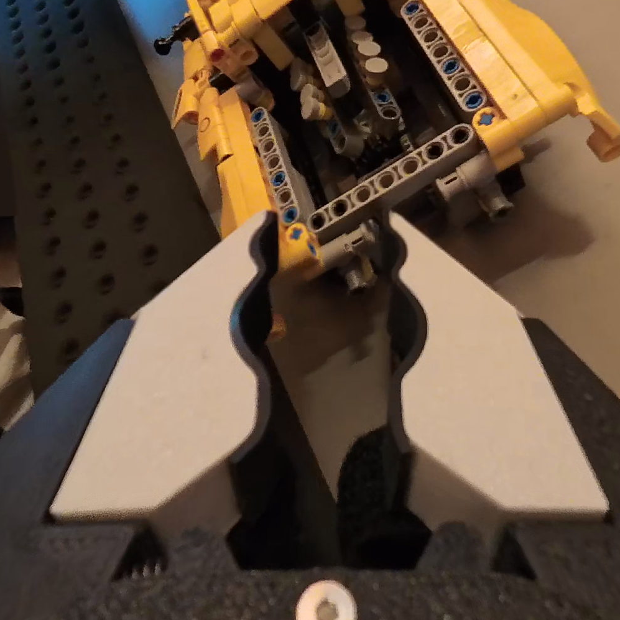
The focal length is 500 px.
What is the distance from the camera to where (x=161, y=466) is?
71 mm

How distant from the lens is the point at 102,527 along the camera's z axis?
0.066 meters

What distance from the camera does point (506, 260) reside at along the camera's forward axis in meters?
0.162

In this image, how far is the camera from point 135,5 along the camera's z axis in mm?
347

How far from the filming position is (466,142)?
5.12 inches

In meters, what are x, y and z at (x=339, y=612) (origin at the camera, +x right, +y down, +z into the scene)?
(0.003, 0.031, 0.055)

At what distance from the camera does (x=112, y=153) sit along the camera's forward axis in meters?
0.263

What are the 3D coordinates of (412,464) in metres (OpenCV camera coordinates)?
(0.015, 0.021, 0.071)

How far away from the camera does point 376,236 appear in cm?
14.5

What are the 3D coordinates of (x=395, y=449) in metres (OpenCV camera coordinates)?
(0.013, 0.020, 0.073)

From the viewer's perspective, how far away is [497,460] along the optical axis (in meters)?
0.069

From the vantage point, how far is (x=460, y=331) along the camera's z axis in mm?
90
